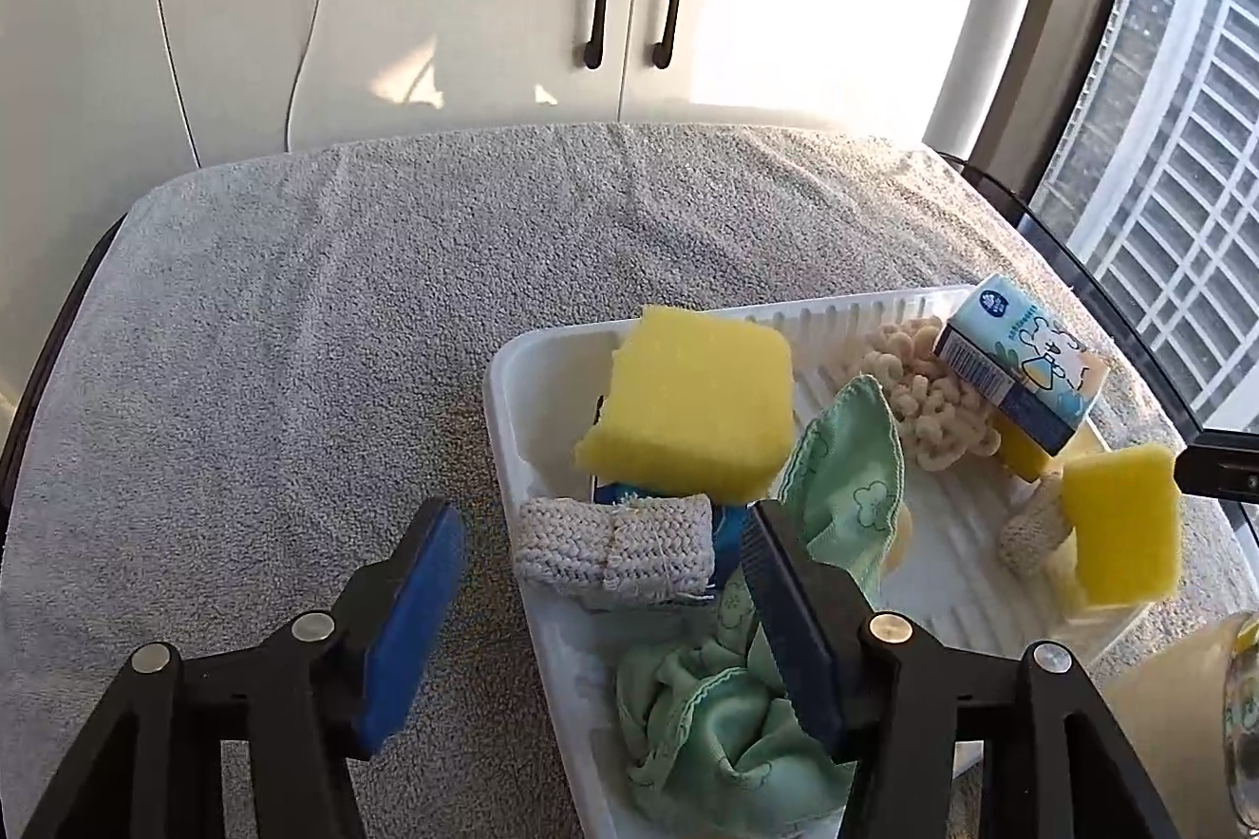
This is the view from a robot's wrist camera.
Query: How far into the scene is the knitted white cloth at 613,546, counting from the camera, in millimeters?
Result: Around 147 millimeters
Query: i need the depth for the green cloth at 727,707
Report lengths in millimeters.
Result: Around 118 millimeters
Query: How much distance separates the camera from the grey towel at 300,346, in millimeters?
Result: Around 242 millimeters
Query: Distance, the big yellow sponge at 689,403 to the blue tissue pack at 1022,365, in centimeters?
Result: Around 14.3 centimeters
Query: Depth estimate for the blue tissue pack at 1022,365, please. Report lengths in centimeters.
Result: Around 19.0 centimeters
